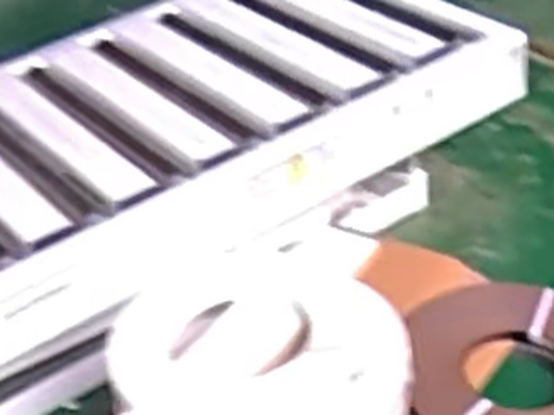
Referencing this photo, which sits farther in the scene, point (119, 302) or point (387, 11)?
point (387, 11)

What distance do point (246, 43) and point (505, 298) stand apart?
0.758 m

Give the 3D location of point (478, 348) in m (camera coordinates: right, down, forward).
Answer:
(0.341, 0.238, 1.907)

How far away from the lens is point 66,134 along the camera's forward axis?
2051 millimetres

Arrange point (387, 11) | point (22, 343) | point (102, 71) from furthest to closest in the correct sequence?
1. point (387, 11)
2. point (102, 71)
3. point (22, 343)

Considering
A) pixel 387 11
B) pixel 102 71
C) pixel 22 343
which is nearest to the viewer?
pixel 22 343

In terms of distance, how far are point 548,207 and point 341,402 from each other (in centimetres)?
96.1

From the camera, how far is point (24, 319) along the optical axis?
1.843 m

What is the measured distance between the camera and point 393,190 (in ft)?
7.495

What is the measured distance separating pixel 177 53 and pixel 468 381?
34.34 inches

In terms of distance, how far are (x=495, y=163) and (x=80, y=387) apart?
1.075 metres

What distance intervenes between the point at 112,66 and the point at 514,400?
39.55 inches

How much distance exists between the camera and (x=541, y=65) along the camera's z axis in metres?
2.593

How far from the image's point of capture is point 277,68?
2.249m

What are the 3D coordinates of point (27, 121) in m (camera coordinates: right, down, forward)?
(-0.462, -0.160, 2.090)

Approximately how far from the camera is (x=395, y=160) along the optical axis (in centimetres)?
216.3

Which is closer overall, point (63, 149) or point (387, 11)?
point (63, 149)

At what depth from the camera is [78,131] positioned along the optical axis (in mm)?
2057

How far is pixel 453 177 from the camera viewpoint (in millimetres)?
2530

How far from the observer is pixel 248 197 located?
6.685ft

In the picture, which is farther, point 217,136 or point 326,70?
point 326,70

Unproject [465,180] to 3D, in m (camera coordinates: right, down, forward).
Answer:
(0.417, -0.059, 2.524)

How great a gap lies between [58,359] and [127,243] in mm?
234
